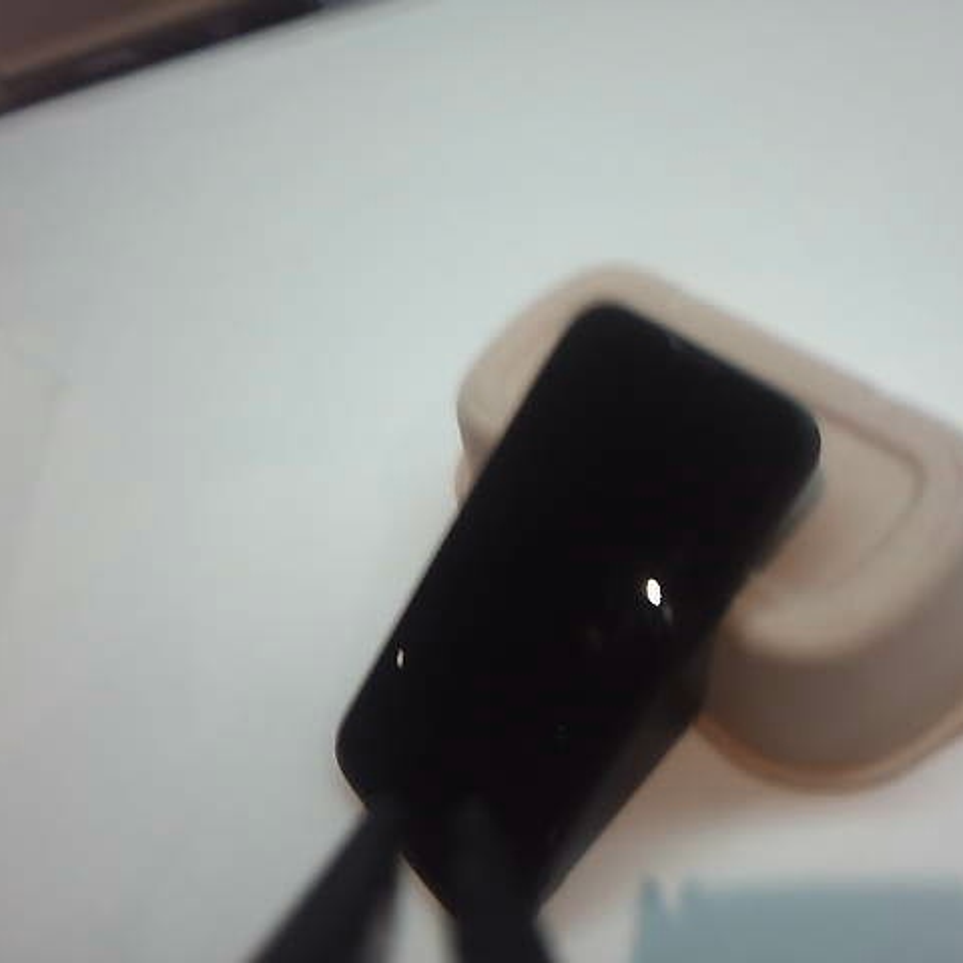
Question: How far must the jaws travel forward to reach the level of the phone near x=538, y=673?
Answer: about 11.5 cm

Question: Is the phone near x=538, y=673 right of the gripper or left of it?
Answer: right

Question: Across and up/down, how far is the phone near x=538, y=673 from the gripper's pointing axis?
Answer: right by 1.2 cm / down by 8.6 cm

